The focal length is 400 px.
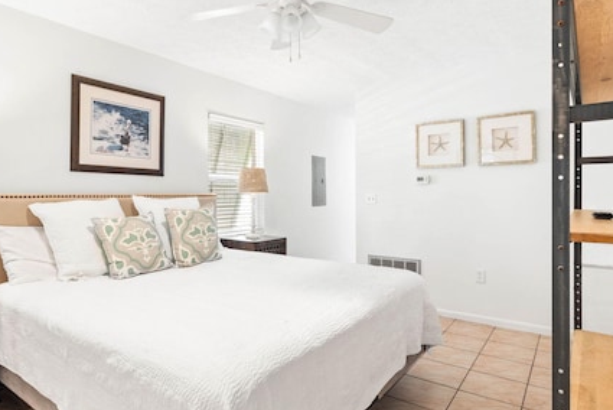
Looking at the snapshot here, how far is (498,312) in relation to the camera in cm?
380

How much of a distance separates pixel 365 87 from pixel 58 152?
10.1 feet

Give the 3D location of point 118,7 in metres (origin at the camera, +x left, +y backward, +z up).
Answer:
(1.22, -2.53, 1.28)

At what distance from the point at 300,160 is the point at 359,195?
42.2 inches

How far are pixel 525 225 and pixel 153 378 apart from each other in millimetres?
3430

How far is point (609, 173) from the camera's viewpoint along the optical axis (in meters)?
3.34

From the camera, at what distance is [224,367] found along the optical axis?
1.20 meters

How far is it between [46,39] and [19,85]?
1.29 ft

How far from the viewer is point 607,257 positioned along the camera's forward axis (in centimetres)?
316

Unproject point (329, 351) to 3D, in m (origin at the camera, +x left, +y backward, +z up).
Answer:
(-0.08, -1.52, -0.55)

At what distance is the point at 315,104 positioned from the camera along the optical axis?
213 inches

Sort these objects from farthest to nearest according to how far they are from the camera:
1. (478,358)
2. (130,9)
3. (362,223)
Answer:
1. (362,223)
2. (478,358)
3. (130,9)

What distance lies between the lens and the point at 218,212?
13.9 ft

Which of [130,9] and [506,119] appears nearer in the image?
[130,9]

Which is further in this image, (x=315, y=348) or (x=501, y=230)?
(x=501, y=230)

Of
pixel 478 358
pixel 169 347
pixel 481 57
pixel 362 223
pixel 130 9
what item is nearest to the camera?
pixel 169 347

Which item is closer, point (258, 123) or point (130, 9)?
point (130, 9)

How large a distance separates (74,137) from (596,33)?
3.04 meters

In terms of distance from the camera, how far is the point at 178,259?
2759mm

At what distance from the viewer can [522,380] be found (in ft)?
8.90

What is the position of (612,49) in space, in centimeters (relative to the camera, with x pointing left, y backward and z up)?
(-85, -118, 43)

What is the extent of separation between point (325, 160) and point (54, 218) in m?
3.92

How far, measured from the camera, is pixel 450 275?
13.2 feet
